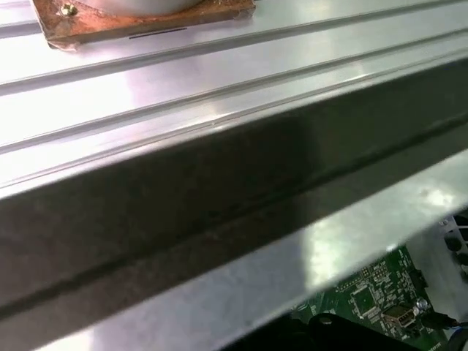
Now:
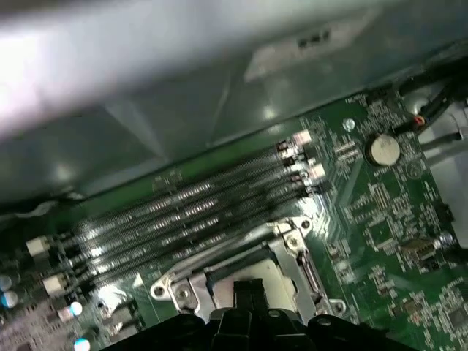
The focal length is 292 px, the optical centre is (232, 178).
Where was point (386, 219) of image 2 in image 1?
[368, 287]
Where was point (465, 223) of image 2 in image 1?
[435, 287]
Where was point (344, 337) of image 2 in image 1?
on the gripper
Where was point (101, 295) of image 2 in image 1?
out of view
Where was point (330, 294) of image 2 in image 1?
out of view
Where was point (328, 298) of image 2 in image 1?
out of view
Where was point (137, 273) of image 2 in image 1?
out of view
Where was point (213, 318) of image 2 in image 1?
out of view
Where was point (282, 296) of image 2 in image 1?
out of view
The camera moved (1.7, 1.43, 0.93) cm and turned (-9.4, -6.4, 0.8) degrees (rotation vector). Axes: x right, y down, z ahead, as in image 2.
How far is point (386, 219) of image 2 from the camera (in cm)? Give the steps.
Match in image 1: (368, 287)
Lens distortion: small
With the camera's turn undone = (368, 287) rotated by (9.4, 6.4, -0.8) degrees = (404, 238)
Disparity in y = 238 - 219 = 19 px
Pixels from centre = 238 - 178 = 60 px
Depth = (focal length * move down - pixels from centre * move ahead) / disparity = (292 * 1.43 - 60 * 0.93) / 19 = (417.56 - 55.8) / 19 = 361.76 / 19 = 19.0 cm
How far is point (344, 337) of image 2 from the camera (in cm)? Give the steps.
Match in image 1: it moves with the camera, so can't triangulate
Depth by eye: about 9.6 cm
